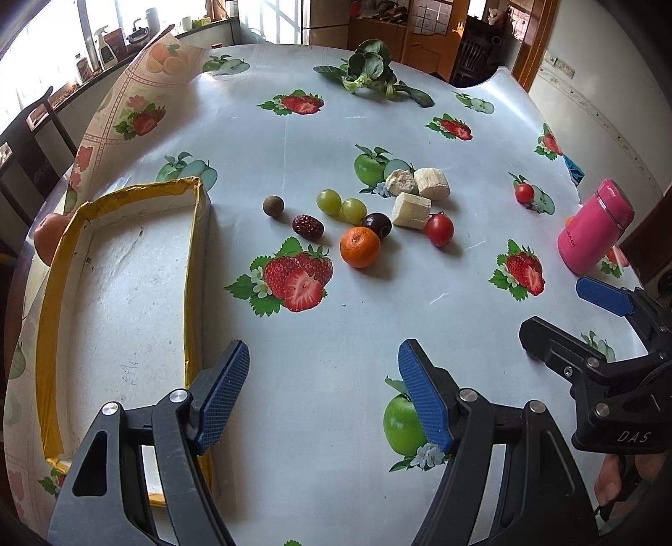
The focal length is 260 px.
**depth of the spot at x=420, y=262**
23.6 centimetres.

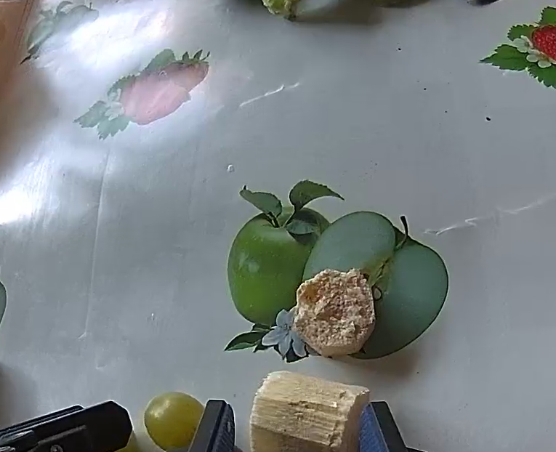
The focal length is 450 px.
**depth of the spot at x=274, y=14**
28.2 centimetres.

